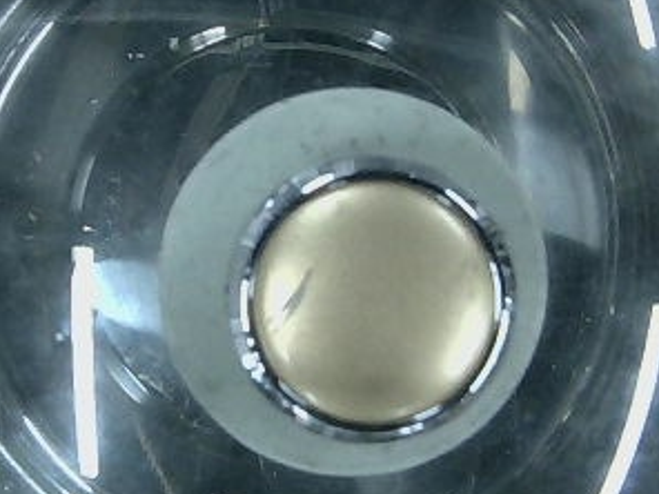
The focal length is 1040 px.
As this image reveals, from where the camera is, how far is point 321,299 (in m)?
0.153

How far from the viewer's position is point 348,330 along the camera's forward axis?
15.3 cm

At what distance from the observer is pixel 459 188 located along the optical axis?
157 mm

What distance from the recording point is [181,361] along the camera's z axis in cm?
17.5

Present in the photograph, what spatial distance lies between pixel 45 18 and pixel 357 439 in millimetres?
148

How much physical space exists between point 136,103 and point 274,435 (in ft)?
0.451

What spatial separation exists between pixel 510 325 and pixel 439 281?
1.4 cm

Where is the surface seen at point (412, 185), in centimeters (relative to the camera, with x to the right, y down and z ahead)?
(1.2, -0.9, 15.6)

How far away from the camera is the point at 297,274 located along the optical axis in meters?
0.153

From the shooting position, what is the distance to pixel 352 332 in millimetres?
154

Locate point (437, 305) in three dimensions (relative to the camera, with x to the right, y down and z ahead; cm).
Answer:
(1.6, 0.9, 15.5)

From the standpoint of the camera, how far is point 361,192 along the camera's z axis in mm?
154

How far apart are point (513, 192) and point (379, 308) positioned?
0.037 meters

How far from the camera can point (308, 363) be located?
0.153 meters

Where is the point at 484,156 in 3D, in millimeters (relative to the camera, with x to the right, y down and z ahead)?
(26, -15, 177)

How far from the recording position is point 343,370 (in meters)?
0.154
